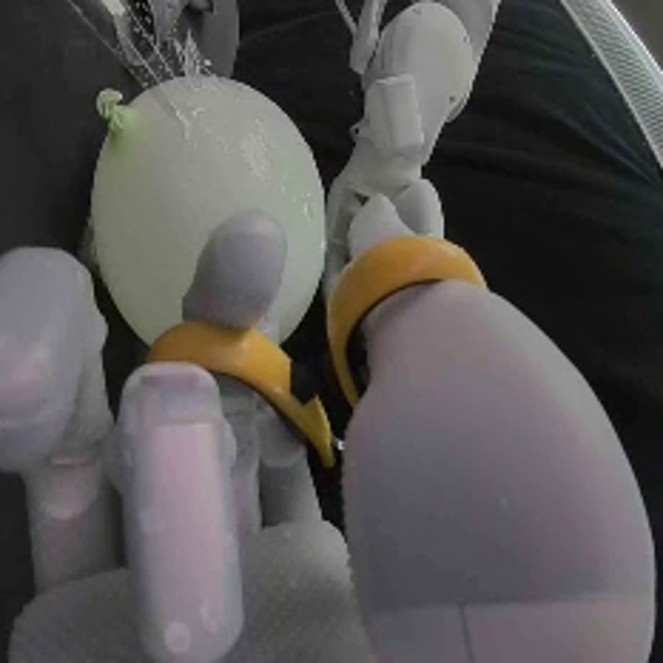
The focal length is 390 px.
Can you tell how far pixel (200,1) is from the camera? 399 millimetres
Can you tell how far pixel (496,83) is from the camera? 1264 millimetres
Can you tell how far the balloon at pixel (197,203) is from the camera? 191 millimetres
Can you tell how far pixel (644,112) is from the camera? 1302 millimetres
